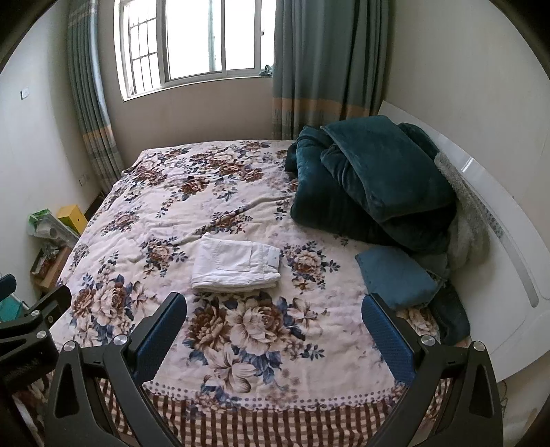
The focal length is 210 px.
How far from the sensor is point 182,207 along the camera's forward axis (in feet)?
3.385

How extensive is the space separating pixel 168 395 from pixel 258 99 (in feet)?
6.654

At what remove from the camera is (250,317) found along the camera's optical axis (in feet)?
2.186

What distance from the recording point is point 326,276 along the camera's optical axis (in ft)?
2.606

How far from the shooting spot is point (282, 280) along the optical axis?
2.545 feet

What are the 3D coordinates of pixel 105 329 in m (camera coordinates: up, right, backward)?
(-0.365, -0.643, -0.545)

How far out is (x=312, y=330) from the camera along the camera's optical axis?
637 mm

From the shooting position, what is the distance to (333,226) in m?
0.906

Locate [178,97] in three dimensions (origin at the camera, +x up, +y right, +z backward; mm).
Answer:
(1236, -881, -1492)

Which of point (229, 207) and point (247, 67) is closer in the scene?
point (229, 207)

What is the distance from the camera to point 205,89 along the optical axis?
148.3 cm

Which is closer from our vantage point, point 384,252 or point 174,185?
point 384,252

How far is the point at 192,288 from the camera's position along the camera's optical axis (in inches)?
28.40

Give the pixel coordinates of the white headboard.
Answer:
(498, 220)

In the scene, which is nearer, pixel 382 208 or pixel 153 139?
pixel 382 208

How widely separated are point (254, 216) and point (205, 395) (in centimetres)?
78.1

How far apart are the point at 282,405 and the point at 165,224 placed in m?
0.919

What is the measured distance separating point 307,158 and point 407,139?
0.538 metres
